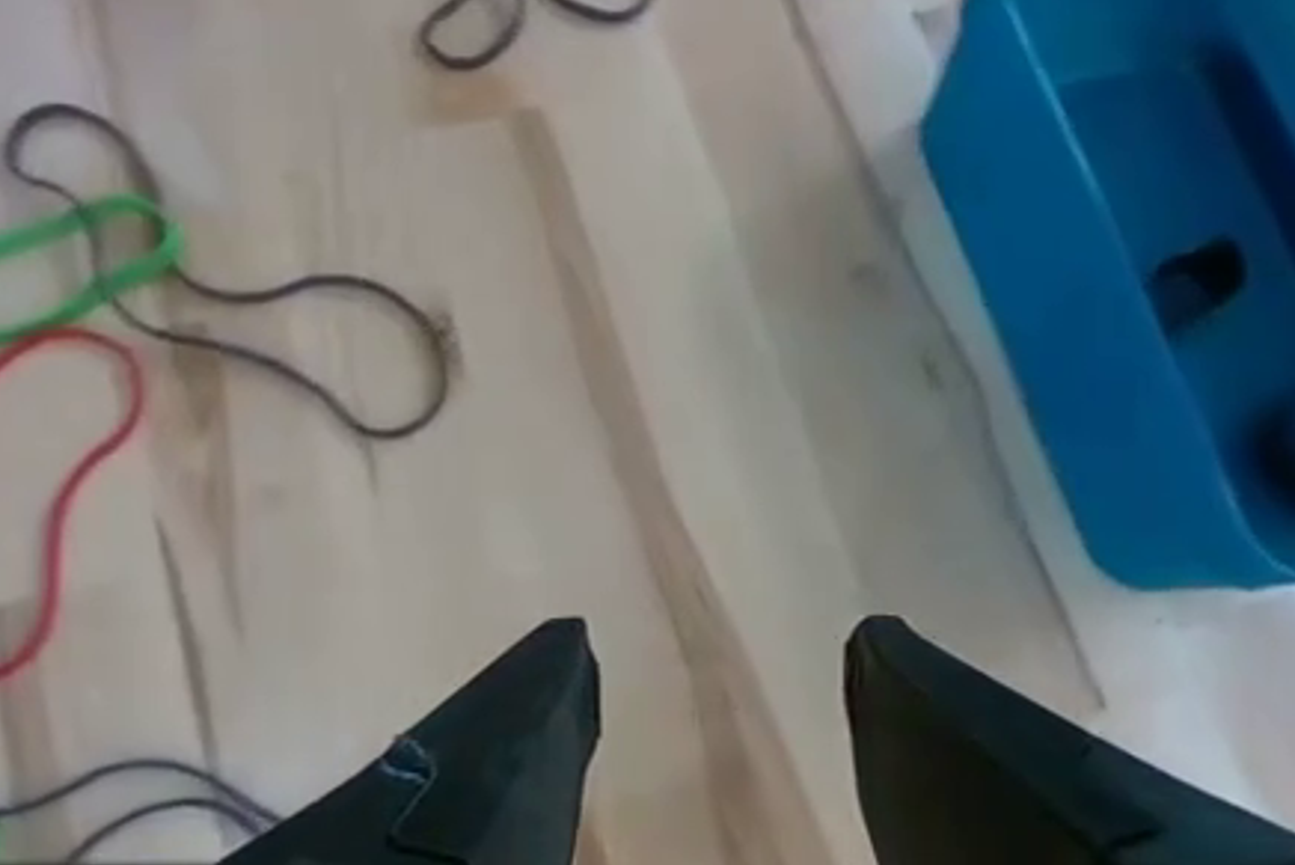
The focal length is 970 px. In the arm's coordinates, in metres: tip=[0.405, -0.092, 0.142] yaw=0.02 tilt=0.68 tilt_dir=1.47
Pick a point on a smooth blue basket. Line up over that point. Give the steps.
Smooth blue basket: pixel (1177, 108)
Spot straight below the gripper: (627, 746)
Error right in the picture ≈ 0.183 m
Error up in the picture ≈ 0.210 m
Picture right, in the arm's axes = (cos(yaw), sin(yaw)) = (cos(0.02), sin(0.02)) = (1.000, 0.020)
Picture up, in the arm's axes = (-sin(yaw), cos(yaw)) = (-0.020, 1.000)
Move = error right × picture right + error up × picture up = 0.183 × (1.000, 0.020) + 0.210 × (-0.020, 1.000) = (0.179, 0.214) m
Target = tip + move = (0.405, -0.092) + (0.179, 0.214) = (0.584, 0.122) m
Length of the move = √(0.179² + 0.214²) = 0.279 m
Lined up before moving (within 0.02 m)? 0.279 ≥ 0.02, so no
